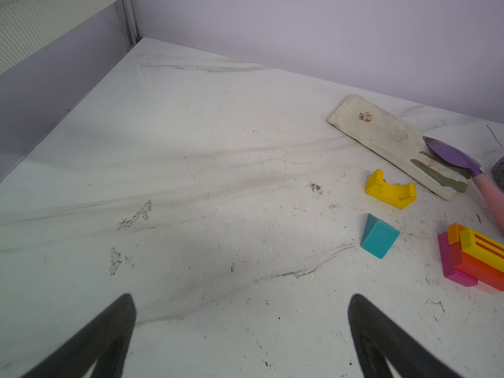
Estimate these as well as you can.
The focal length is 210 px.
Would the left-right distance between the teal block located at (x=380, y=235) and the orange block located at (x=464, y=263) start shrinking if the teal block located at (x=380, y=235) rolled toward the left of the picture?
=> No.
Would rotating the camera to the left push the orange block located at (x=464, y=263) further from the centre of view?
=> Yes.
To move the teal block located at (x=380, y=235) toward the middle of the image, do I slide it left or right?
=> Left.
